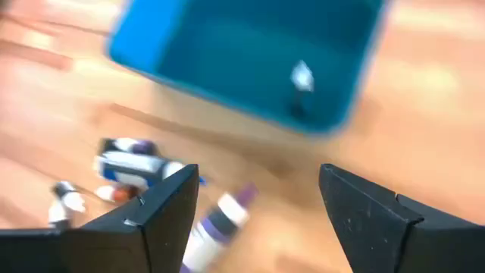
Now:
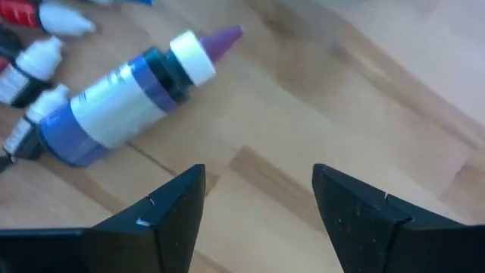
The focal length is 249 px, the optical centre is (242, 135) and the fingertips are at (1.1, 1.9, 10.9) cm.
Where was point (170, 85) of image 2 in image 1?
[225, 231]
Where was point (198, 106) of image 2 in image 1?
[244, 238]
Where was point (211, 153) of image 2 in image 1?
[259, 264]
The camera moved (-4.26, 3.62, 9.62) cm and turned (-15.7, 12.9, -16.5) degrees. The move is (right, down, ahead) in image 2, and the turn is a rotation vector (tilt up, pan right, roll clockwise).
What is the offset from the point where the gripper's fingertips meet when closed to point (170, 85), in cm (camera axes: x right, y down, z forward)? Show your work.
In image 1: (225, 231)
Lens distortion: small
Corrected for the turn = (225, 231) rotated by (15.7, -12.9, 16.5) degrees = (153, 145)
Parallax in y = 145 - 85 = 60 px
Pixels from centre = 145 - 135 = 10 px
Depth = (focal length · move down - pixels from centre · move ahead) / parallax = (249 · 3.62 - 10 · 9.62) / 60 = (901.38 - 96.2) / 60 = 805.18 / 60 = 13.4 cm
Right of the camera = (x - centre x) · depth / focal length = (170 - 242) · 13.4 / 249 = -3.9 cm
Down from the camera = (y - centre y) · depth / focal length = (85 - 135) · 13.4 / 249 = -2.7 cm
From the fingertips = (right, down, depth) - fingertips = (-3.9, -2.7, 13.4) - (1.1, 1.9, 10.9) = (-5.0, -4.6, 2.5) cm
Between the fingers? no
